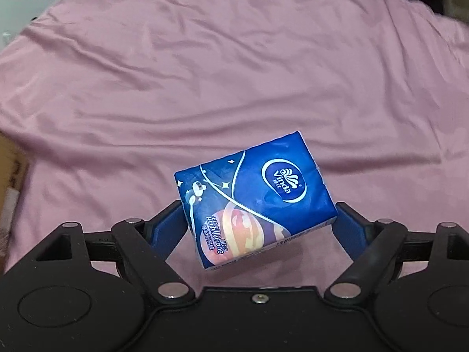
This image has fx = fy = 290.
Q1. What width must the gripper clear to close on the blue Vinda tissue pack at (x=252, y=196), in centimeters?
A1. ~6.1 cm

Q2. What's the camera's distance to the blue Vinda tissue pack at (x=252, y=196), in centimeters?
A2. ~12.2 cm

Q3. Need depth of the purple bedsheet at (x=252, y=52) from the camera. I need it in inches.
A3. ~11.6 in

